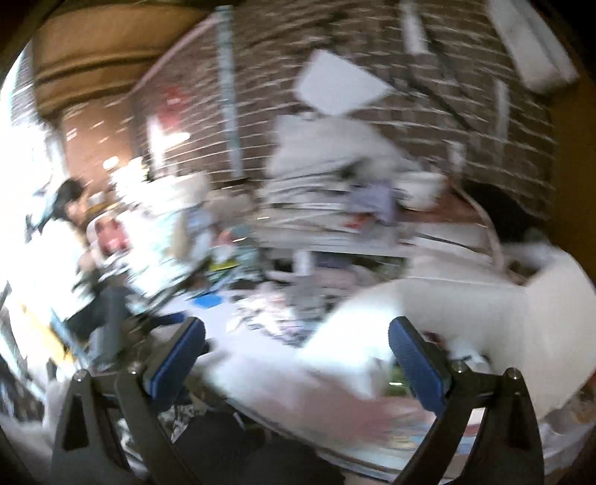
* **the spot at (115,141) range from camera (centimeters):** 116
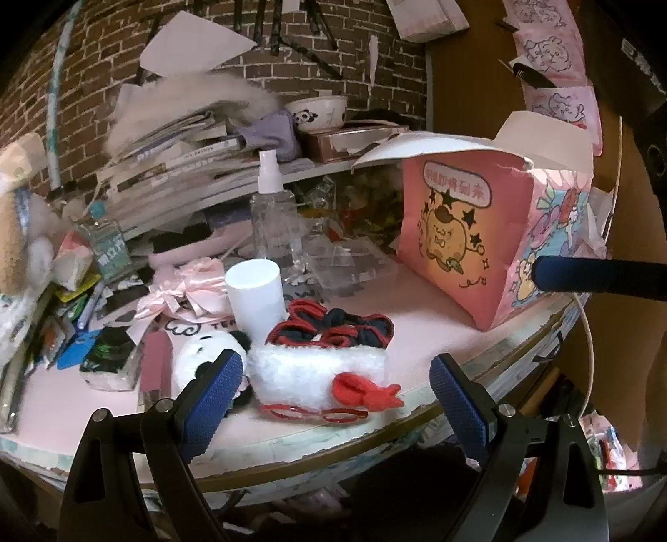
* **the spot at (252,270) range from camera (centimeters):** 17
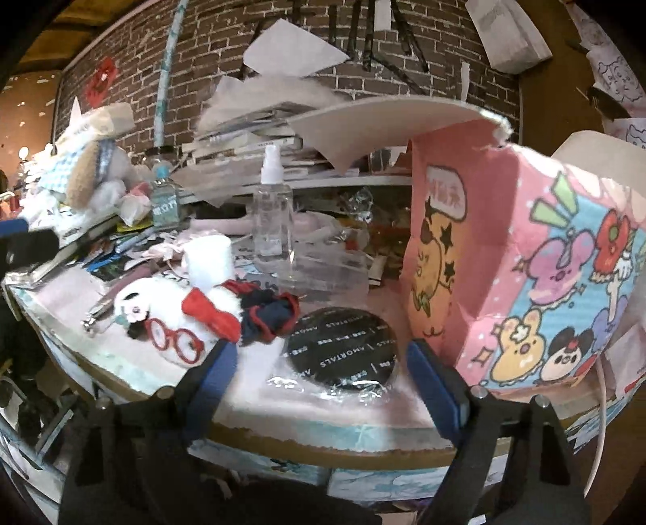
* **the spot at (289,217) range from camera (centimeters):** 24
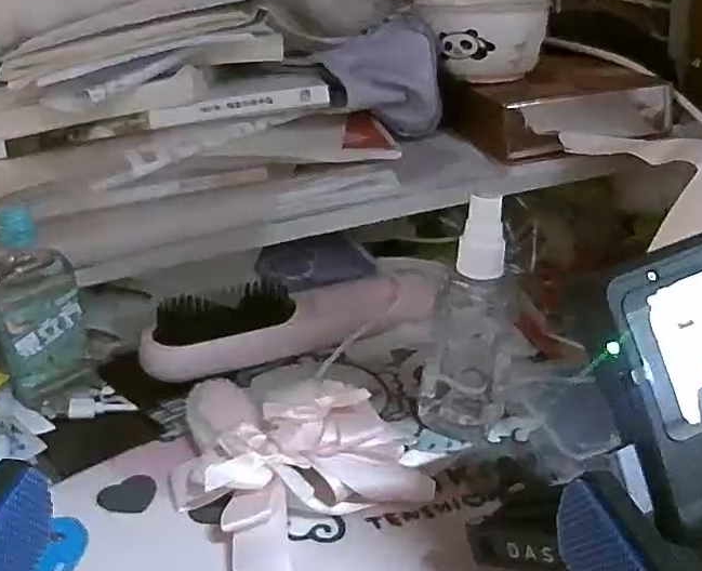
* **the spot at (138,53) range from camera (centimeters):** 40
